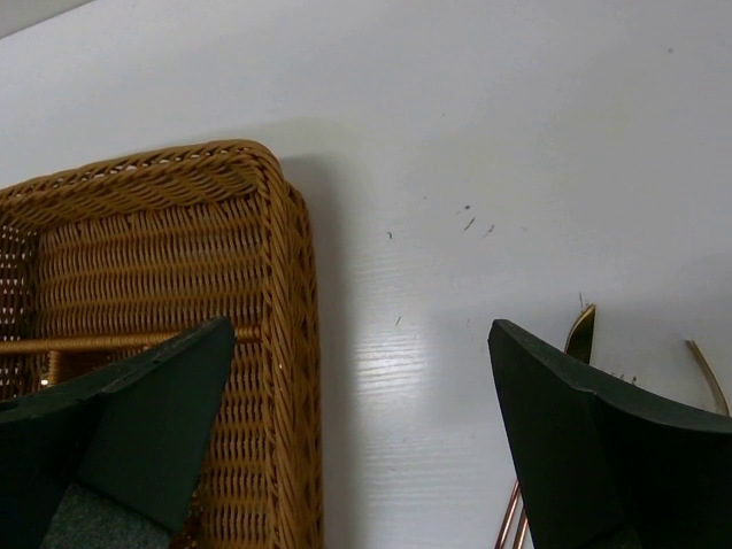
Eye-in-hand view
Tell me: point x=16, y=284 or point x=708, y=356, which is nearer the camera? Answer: Going with point x=708, y=356.
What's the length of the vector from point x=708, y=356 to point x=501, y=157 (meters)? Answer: The distance is about 0.17 m.
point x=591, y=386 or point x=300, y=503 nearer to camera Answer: Point x=591, y=386 is nearer.
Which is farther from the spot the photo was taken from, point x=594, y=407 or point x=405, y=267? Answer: Farther: point x=405, y=267
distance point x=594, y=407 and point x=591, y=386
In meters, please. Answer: Somewhere around 0.01 m.
